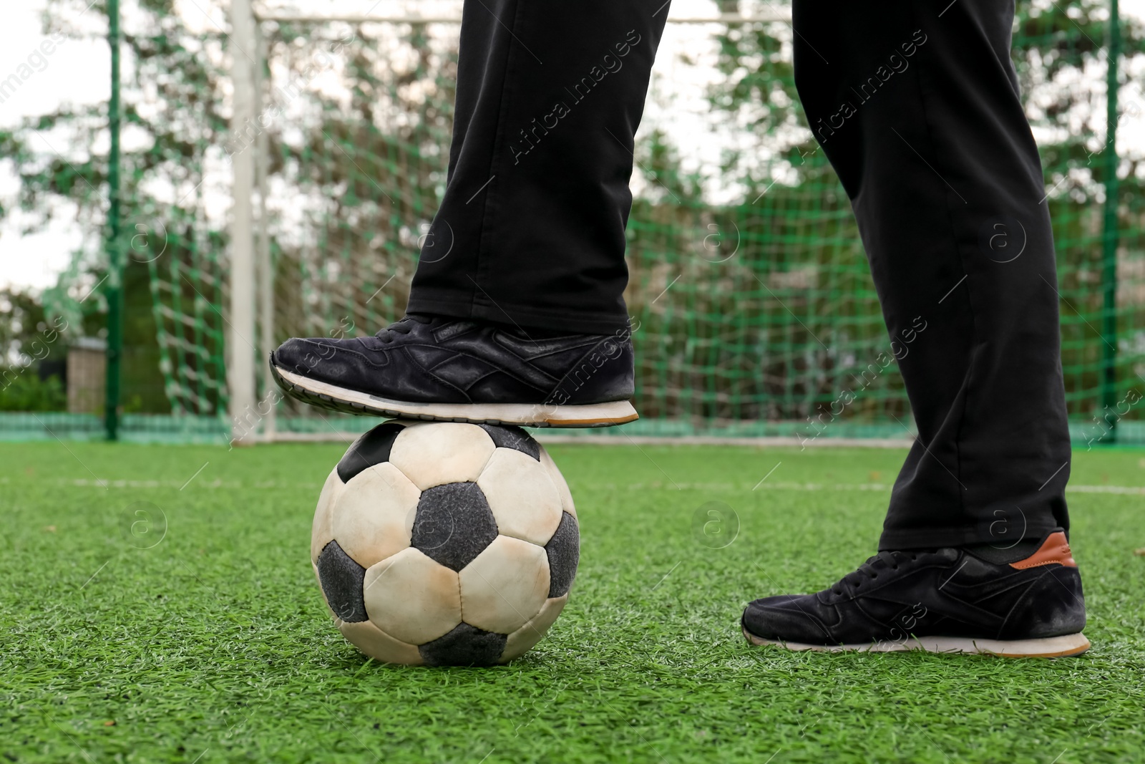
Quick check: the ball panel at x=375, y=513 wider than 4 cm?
yes
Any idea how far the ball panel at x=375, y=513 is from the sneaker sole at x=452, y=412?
Around 10.5 cm.
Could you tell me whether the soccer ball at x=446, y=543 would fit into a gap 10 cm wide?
no
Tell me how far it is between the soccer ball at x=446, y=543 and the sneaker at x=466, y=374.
Approximately 13.8 cm.
